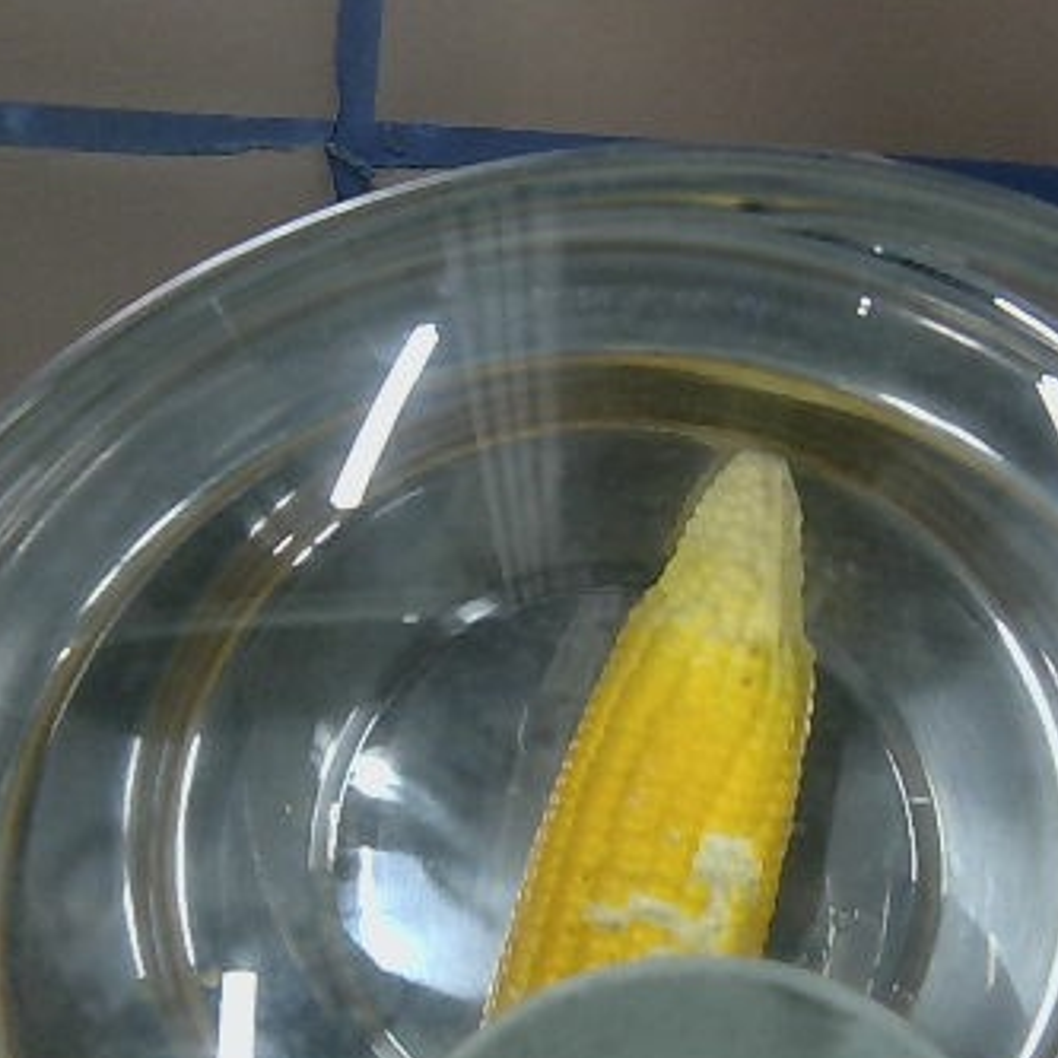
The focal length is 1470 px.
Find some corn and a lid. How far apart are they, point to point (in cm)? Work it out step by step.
Corn: at (665, 824), depth ≈ 25.9 cm
Lid: at (150, 776), depth ≈ 27.4 cm
Gap in the image plane ≈ 9.5 cm
Depth gap = 27.4 - 25.9 = 1.5 cm
Distance = sqrt(gap in the image plane^2 + depth gap^2) = sqrt(9.5^2 + 1.5^2) = 9.6 cm
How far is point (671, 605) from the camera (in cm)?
27.2
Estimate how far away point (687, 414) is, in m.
0.25
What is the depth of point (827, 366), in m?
0.23
